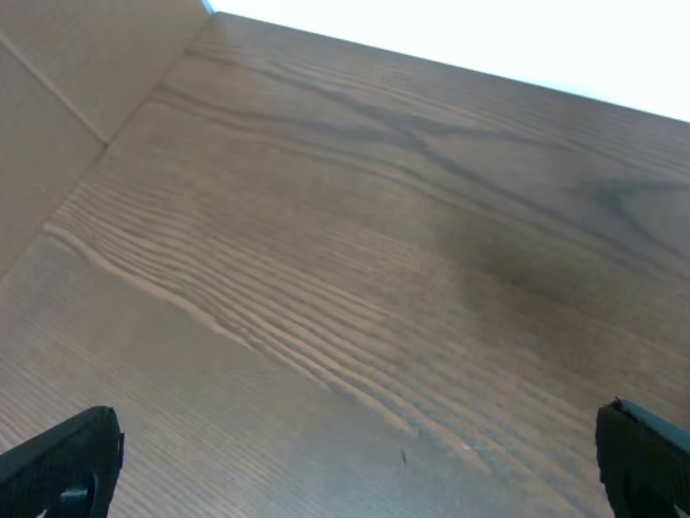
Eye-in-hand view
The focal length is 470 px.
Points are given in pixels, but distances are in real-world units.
[request] Length of the straight line joining pixel (x=574, y=294) and pixel (x=289, y=489)? Tell me briefly.
[reply] That's roughly 10.7 inches.
[request] Length of the straight line joining pixel (x=545, y=200) and pixel (x=521, y=462)? Tell me briefly.
[reply] That's roughly 8.7 inches.
[request] Length of the straight line joining pixel (x=562, y=285) and pixel (x=406, y=449)? Tell me briefly.
[reply] That's roughly 7.1 inches.
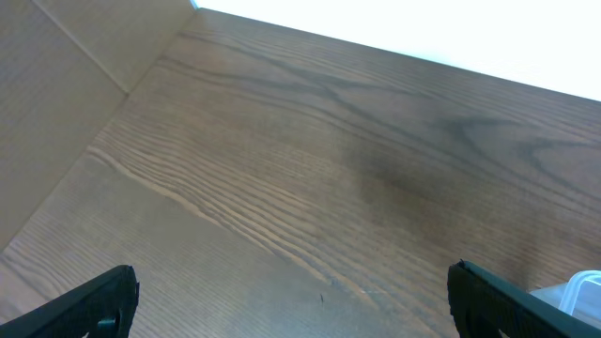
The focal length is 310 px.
[request] Length of the straight line joining pixel (x=280, y=217) and pixel (x=190, y=138)? Tell me briefly.
[reply] That's roughly 7.9 inches.
[request] Length of the straight line joining pixel (x=573, y=269) and pixel (x=264, y=309)? Tell me briefly.
[reply] That's roughly 13.3 inches.
[request] Length of the straight line joining pixel (x=432, y=143) and pixel (x=554, y=86)? Tell me briefly.
[reply] That's roughly 7.1 inches.
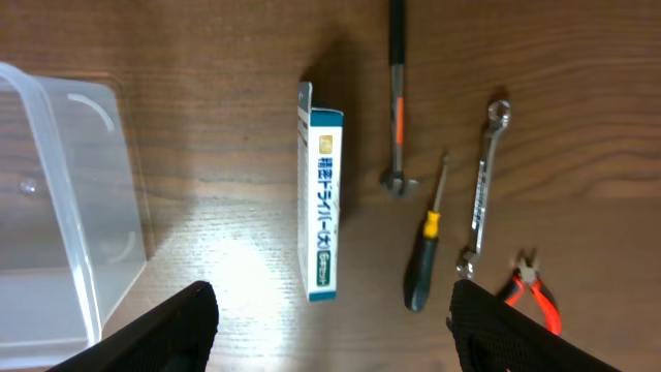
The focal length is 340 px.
[request] Length of the straight line joining pixel (x=171, y=53) and pixel (x=466, y=310)? Tell me briefly.
[reply] That's roughly 10.6 inches.
[request] Length of the straight line joining pixel (x=300, y=49) and pixel (x=621, y=318)? Tell me briefly.
[reply] That's roughly 16.7 inches.
[request] Length of the straight line joining pixel (x=461, y=309) and pixel (x=347, y=120)? Tell me briefly.
[reply] That's roughly 8.3 inches.
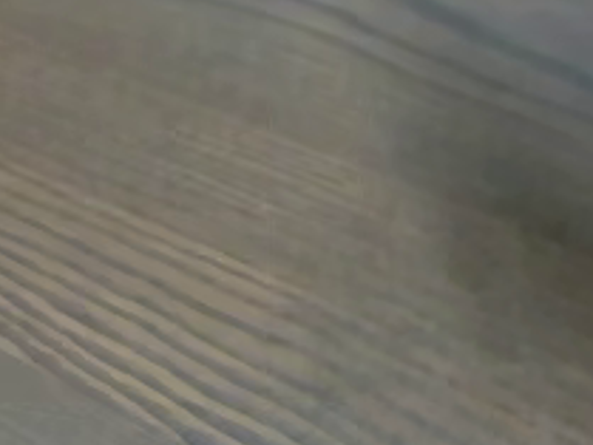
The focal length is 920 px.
[request] Length of the straight line joining pixel (x=591, y=168) and pixel (x=537, y=270)? Tell me briefly.
[reply] That's roughly 2.1 inches.
[request] Length of the straight line joining pixel (x=225, y=165) and pixel (x=591, y=106)? Tell me briefly.
[reply] That's roughly 6.6 inches.
[request] Length of the straight line joining pixel (x=580, y=66) and pixel (x=200, y=72)? Tell me briefly.
[reply] That's roughly 7.1 inches.
